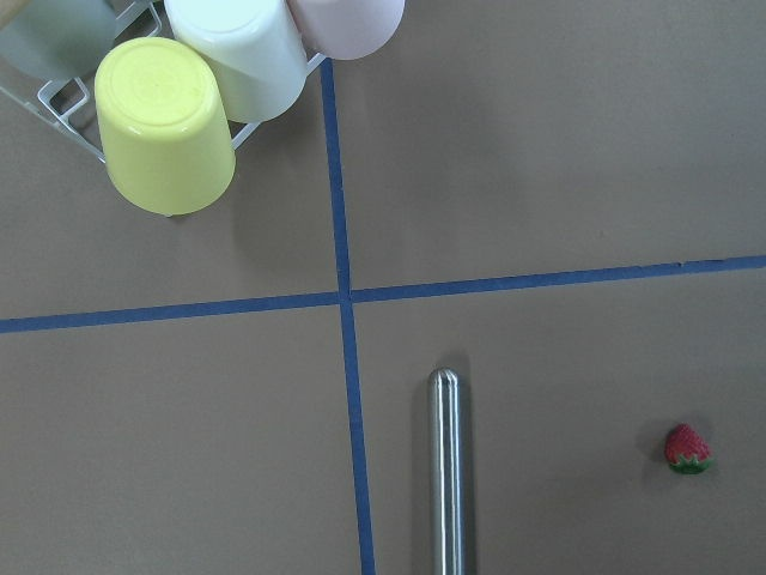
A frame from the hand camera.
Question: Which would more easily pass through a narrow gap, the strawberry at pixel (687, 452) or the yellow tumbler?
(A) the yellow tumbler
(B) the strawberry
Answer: B

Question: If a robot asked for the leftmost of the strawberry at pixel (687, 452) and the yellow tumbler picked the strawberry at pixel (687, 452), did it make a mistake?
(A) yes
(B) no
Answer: A

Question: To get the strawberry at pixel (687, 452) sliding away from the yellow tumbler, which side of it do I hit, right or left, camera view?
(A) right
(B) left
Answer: B

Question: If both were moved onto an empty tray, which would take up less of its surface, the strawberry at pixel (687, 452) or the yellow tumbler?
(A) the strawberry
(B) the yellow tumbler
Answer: A

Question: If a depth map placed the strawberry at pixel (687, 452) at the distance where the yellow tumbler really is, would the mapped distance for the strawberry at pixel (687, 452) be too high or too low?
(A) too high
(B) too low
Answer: B

